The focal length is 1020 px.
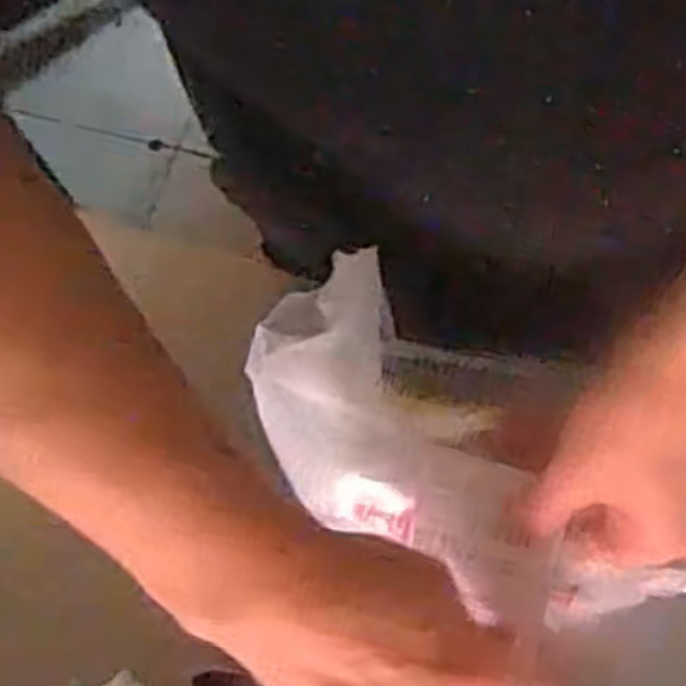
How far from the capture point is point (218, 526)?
0.421m

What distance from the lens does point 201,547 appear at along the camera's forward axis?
417 mm

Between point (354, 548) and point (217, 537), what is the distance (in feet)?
0.190

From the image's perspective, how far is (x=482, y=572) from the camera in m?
0.498

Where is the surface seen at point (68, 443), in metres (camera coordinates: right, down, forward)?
(-0.100, 0.038, 0.402)

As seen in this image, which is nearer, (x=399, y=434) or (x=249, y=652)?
(x=249, y=652)

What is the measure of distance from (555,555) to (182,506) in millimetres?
172

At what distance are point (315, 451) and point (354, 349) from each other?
0.058 metres

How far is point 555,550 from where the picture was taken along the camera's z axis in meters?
0.467

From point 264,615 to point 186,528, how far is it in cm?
4.7

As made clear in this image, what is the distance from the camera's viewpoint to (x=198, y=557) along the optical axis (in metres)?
0.415

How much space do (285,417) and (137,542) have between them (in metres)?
0.137

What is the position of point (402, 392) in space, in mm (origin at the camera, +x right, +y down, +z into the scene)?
(30, 25, 494)

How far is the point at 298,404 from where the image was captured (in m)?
0.520

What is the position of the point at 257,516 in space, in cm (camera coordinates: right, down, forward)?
(-3.3, 7.2, 42.8)

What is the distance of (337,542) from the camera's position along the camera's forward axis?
0.435m

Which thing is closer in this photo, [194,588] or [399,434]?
[194,588]

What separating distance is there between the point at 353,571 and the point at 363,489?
8.6 cm

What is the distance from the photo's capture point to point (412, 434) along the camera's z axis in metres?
0.493

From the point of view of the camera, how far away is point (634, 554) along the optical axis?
1.451 ft
